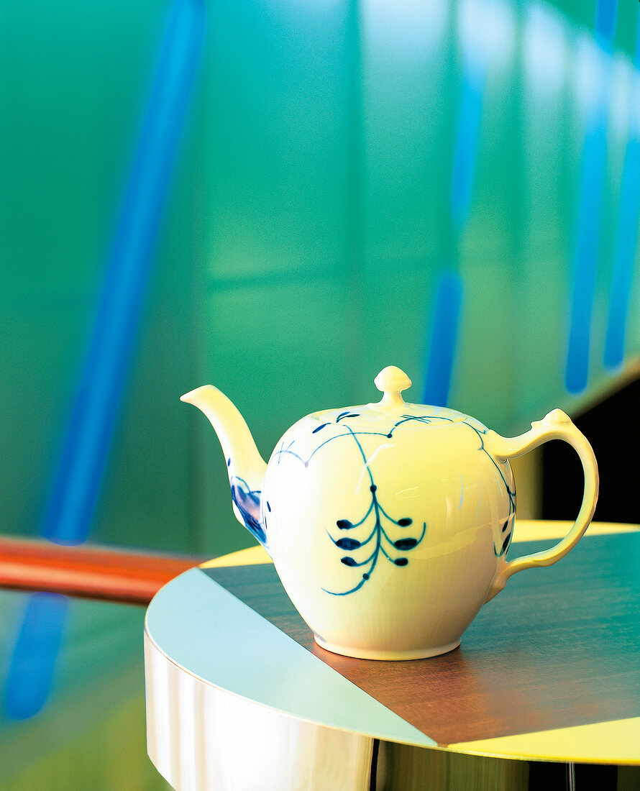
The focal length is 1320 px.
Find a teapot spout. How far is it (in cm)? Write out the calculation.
Location: (236, 457)
Edges: (208, 385), (267, 551)
Size in the image = sqrt((267 - 208)**2 + (551 - 385)**2) = 176 px
Physical size ~ 10.7 cm
Depth = focal length * physical size / size in the image = 1320 * 10.7 / 176 = 80.2 cm
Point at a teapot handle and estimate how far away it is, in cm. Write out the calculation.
Location: (589, 497)
Edges: (539, 566), (557, 409)
Size in the image = sqrt((557 - 539)**2 + (566 - 409)**2) = 158 px
Physical size ~ 8.9 cm
Depth = focal length * physical size / size in the image = 1320 * 8.9 / 158 = 74.4 cm
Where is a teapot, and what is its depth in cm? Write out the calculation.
Location: (390, 515)
Edges: (231, 492), (577, 540)
Size in the image = sqrt((577 - 231)**2 + (540 - 492)**2) = 349 px
Physical size ~ 19.2 cm
Depth = focal length * physical size / size in the image = 1320 * 19.2 / 349 = 72.6 cm
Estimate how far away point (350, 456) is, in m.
0.722
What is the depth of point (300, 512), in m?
0.728
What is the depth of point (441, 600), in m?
0.722
